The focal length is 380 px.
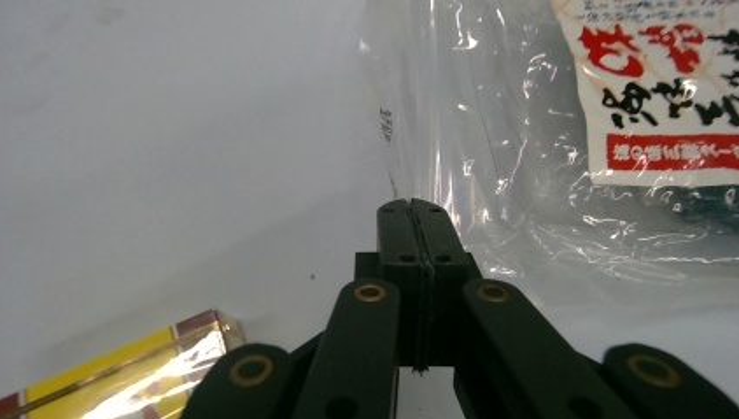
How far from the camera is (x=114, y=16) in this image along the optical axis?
0.580 feet

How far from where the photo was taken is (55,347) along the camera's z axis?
118 mm

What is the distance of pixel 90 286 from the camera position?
12.6 centimetres

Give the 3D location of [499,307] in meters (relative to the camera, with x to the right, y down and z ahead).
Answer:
(0.024, 0.018, 0.069)

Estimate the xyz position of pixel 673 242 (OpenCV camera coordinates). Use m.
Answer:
(0.113, 0.012, 0.140)

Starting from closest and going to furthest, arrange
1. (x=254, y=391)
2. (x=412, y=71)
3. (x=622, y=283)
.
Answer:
(x=254, y=391) → (x=622, y=283) → (x=412, y=71)

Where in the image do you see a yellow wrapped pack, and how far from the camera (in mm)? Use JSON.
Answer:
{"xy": [130, 369], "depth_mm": 96}

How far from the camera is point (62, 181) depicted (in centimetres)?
14.2

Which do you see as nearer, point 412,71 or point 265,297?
point 265,297

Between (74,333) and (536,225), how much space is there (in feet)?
0.516

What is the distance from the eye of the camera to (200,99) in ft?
0.523

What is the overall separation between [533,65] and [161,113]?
163mm

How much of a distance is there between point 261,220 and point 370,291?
76 mm

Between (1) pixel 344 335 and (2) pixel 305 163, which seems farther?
(2) pixel 305 163

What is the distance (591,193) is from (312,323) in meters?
0.110

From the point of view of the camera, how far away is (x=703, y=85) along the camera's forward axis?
168mm

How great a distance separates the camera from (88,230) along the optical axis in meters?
0.134

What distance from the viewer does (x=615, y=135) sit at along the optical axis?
0.516 feet
